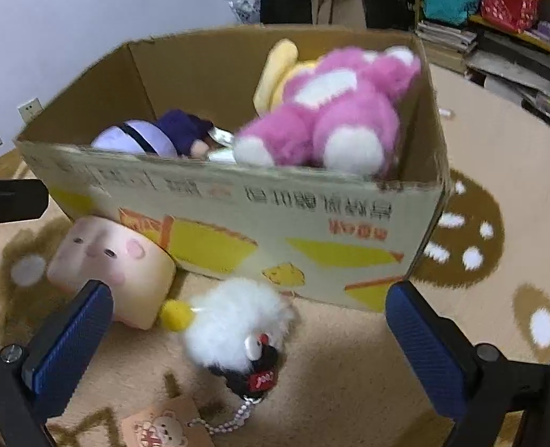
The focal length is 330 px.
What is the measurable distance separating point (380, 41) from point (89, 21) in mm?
1099

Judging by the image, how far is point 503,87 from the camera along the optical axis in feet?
2.562

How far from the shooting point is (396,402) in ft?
0.504

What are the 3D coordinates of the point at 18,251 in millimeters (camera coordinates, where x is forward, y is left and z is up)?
(233, 234, -33)

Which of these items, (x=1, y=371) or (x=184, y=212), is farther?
(x=184, y=212)

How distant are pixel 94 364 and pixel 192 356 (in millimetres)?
87

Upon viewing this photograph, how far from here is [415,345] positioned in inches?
3.41

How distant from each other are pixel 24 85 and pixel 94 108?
1.010 m

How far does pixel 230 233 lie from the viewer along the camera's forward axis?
6.23 inches

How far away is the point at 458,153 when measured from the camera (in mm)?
270

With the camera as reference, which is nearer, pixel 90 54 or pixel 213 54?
pixel 213 54

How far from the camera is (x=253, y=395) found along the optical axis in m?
0.156

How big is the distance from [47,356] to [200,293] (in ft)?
0.490

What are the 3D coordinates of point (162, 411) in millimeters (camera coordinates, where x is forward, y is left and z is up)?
(159, 62, -111)

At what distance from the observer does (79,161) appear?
143 mm

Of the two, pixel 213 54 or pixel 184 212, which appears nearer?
pixel 184 212

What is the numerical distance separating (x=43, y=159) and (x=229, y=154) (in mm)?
114

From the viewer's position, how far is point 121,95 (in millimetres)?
252

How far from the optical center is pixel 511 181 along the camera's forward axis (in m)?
0.244

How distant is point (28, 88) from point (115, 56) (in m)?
0.996

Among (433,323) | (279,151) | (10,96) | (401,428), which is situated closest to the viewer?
(433,323)

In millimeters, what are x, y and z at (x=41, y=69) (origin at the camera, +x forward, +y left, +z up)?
(823, 807, 517)

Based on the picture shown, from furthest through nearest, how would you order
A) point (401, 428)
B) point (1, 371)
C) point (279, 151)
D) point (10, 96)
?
point (10, 96) → point (401, 428) → point (279, 151) → point (1, 371)
